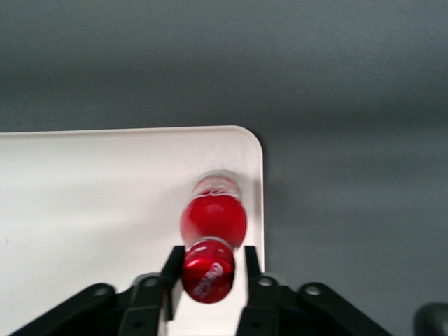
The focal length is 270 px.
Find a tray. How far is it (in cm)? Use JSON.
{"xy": [94, 199], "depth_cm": 31.5}
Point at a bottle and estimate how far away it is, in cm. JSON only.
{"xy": [213, 220], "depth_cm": 17.2}
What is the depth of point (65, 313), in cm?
8.9
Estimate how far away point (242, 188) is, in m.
0.316
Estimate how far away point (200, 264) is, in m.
0.127
